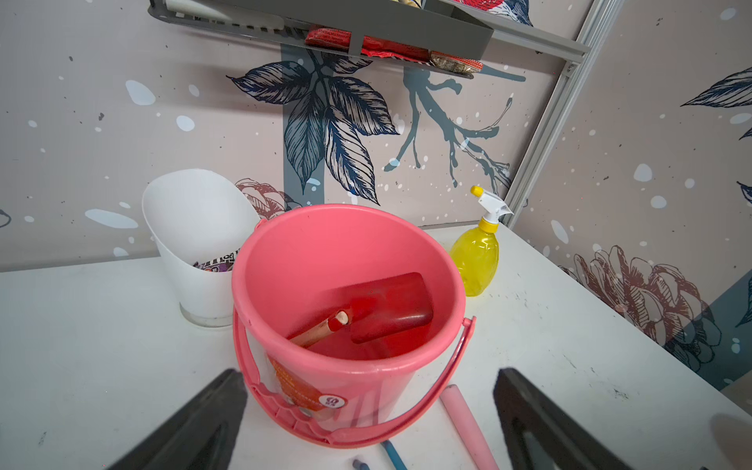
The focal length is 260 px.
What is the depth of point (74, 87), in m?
0.357
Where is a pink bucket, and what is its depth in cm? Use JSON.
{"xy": [284, 252], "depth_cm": 29.8}
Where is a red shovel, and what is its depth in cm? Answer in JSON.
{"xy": [386, 310], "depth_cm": 28.6}
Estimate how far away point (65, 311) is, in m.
0.352
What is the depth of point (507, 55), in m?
0.592
